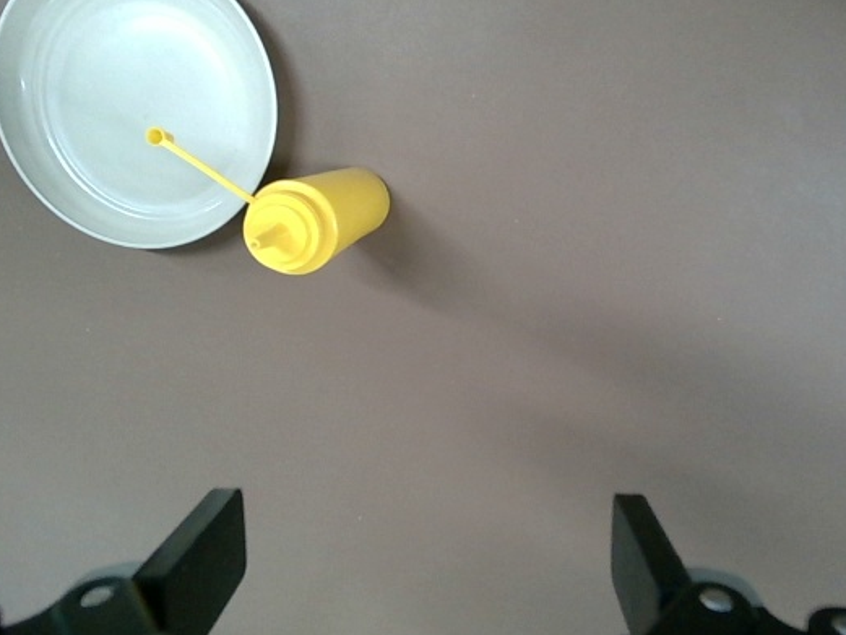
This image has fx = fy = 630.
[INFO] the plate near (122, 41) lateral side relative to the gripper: left
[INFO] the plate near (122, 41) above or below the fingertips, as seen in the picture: above
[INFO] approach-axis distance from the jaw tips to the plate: 291 mm
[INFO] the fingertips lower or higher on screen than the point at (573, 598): higher
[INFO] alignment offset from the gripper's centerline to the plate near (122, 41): 229 mm left; 191 mm up
